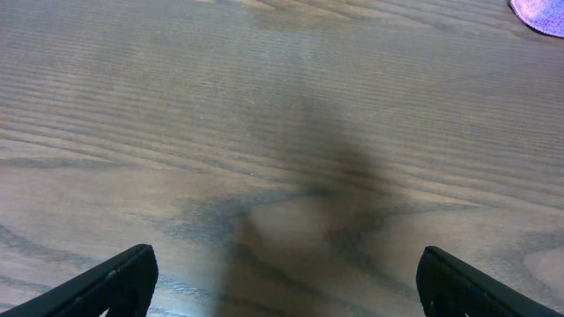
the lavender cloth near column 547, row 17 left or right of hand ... Right
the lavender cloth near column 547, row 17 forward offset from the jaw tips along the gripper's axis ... 25 cm
